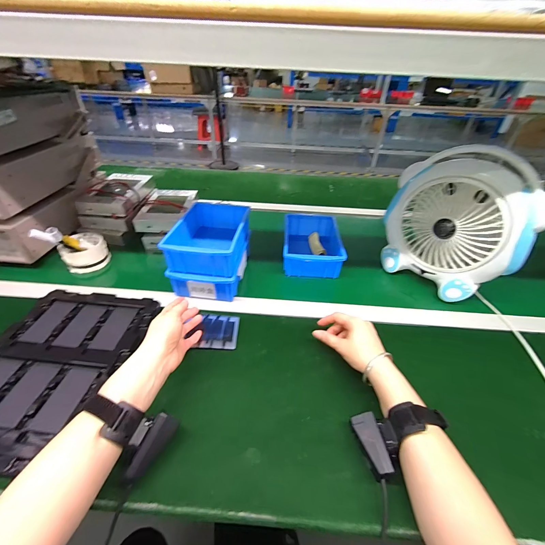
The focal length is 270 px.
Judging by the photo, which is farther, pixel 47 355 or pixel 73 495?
pixel 47 355

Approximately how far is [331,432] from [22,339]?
1.617 ft

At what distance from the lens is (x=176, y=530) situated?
79.6 cm

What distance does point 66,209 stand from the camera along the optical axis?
26.06 inches

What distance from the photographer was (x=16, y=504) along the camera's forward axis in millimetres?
225

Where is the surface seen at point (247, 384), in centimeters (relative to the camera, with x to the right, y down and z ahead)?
(-3.9, 17.5, 42.0)

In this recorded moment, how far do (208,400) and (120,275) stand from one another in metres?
0.475

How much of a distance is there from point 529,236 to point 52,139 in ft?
3.337

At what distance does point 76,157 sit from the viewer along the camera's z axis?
0.698 m

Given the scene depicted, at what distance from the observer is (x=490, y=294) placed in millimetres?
1374

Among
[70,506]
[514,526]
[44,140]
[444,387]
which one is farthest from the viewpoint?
[44,140]

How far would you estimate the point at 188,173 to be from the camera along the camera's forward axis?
1.104 m

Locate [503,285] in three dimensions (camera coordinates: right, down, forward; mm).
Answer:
(1130, 66, 1317)

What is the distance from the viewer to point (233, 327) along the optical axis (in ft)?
1.614

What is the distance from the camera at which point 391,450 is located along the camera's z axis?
327mm

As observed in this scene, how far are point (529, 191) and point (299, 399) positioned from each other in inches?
20.18

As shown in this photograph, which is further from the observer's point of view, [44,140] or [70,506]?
[44,140]

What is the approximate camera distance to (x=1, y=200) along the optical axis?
0.511 meters

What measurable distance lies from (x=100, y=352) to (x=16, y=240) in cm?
36.6

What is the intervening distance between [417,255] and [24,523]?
69.8 centimetres

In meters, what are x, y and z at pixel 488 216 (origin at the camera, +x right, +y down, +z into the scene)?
(0.391, -0.101, 0.487)

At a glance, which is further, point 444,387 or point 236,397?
point 444,387

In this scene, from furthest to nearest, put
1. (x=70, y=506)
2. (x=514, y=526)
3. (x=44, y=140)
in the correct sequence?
1. (x=44, y=140)
2. (x=514, y=526)
3. (x=70, y=506)
